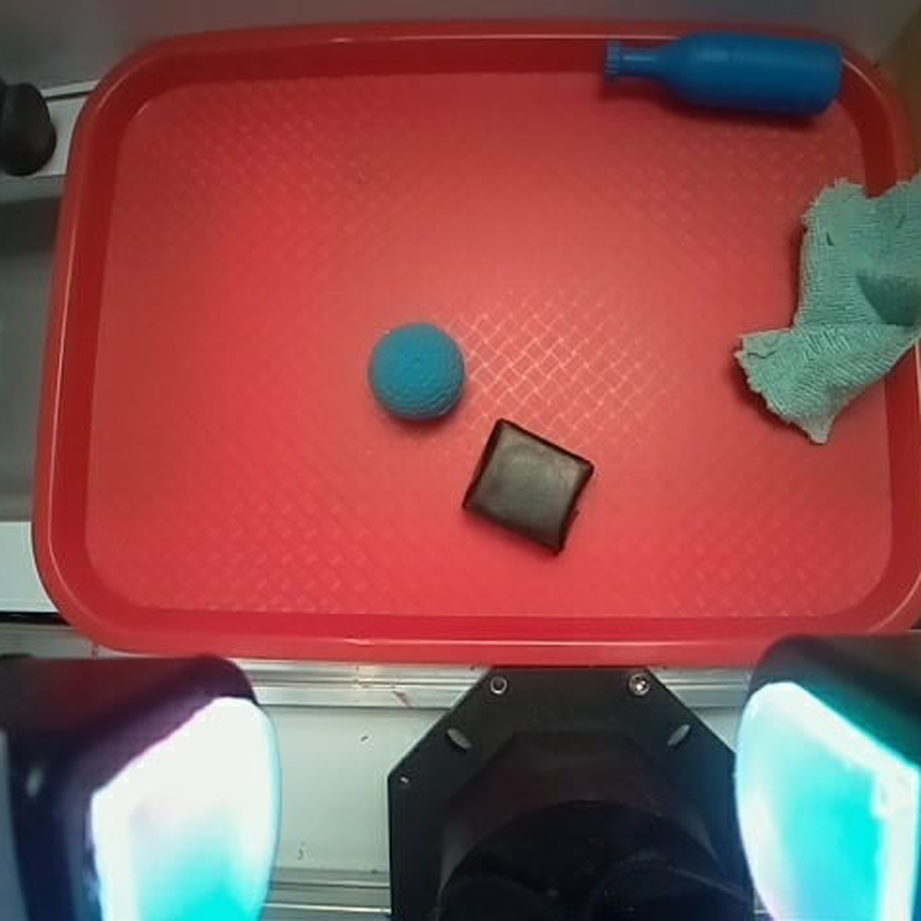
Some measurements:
Q1. is the ball thinner than 2.3 inches across
A1. Yep

Q2. From this vantage point, how far off is the ball?
A2. ~10.4 inches

